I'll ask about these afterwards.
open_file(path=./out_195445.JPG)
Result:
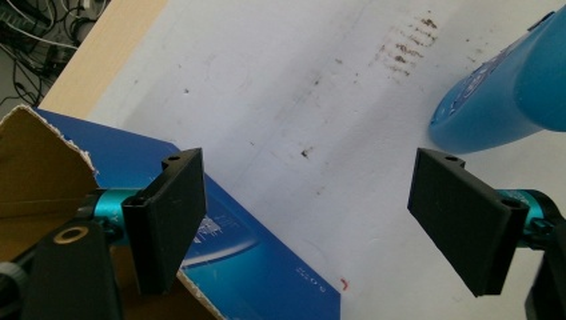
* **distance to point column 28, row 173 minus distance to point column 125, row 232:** 137 millimetres
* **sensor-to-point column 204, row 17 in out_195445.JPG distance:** 336 millimetres
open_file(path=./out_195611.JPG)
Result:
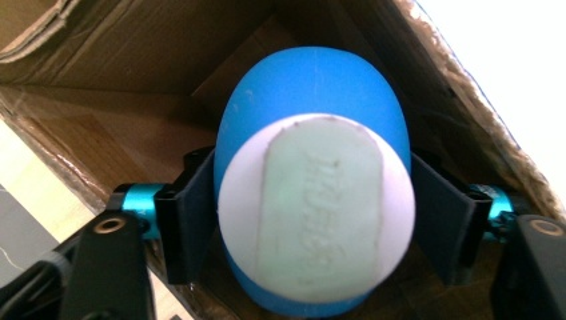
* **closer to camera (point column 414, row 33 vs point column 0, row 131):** Point column 414, row 33
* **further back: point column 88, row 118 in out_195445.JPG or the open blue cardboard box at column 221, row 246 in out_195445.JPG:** Point column 88, row 118 in out_195445.JPG
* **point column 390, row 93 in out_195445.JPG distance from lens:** 290 millimetres
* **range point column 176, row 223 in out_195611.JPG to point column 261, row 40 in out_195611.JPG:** 182 millimetres
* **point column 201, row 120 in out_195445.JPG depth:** 327 millimetres
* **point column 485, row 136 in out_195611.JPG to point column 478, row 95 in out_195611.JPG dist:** 14 millimetres
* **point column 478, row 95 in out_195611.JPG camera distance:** 71 millimetres
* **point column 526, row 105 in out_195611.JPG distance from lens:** 222 millimetres
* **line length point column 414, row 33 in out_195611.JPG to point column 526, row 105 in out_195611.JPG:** 216 millimetres
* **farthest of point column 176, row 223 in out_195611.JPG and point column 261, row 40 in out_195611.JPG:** Point column 261, row 40 in out_195611.JPG
